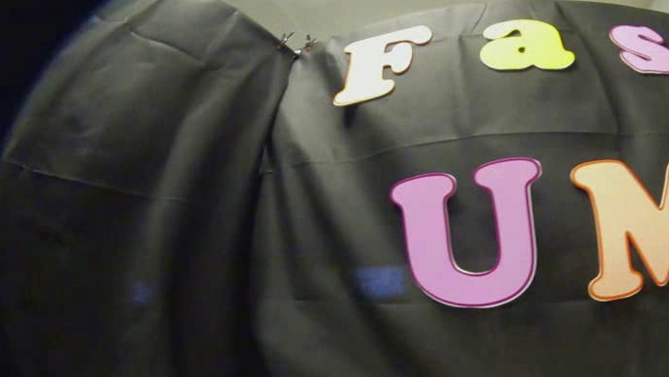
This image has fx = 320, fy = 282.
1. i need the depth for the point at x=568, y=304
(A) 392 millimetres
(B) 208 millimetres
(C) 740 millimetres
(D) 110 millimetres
A
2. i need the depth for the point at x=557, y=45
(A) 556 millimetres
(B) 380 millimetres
A
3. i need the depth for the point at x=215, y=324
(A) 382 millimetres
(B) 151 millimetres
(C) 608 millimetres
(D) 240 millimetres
C
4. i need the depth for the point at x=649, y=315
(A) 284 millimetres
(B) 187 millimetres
A
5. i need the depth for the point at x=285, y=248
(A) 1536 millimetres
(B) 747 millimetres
B
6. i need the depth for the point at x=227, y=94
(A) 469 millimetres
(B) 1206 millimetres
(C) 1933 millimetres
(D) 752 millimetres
D
